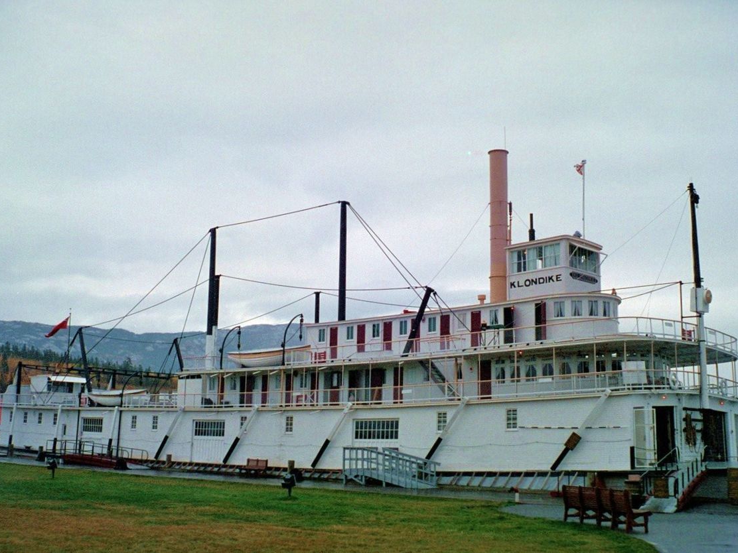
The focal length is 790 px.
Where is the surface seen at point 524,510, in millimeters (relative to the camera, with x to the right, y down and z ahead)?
(4749, 7139, 23996)

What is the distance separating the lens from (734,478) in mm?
26754

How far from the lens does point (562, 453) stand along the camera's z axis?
104 feet

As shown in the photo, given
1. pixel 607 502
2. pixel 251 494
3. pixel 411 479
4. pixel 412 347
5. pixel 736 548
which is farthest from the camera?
pixel 412 347

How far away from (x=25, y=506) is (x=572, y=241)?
2659 centimetres

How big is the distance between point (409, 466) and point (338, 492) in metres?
6.90

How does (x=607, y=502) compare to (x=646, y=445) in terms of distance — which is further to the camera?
(x=646, y=445)

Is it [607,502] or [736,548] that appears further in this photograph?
[607,502]

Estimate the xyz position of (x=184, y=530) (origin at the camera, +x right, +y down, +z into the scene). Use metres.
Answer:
(-3.87, 5.35, 16.71)

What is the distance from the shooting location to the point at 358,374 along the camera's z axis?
4300 centimetres

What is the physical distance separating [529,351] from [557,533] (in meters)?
18.6

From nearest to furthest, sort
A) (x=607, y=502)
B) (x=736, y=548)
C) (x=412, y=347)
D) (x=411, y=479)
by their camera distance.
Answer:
(x=736, y=548) < (x=607, y=502) < (x=411, y=479) < (x=412, y=347)

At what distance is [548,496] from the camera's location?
29.7 metres

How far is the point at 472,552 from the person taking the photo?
14.6 metres

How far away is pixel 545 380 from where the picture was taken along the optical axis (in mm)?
34285

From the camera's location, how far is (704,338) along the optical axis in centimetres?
3244

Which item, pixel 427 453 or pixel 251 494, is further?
pixel 427 453

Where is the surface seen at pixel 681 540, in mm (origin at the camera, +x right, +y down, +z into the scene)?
(6877, 5827, 17237)

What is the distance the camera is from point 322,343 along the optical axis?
46.5 metres

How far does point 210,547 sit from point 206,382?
37.0m

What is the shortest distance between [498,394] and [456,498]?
26.7ft

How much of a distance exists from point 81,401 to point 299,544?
1851 inches

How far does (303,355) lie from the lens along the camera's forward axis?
150ft
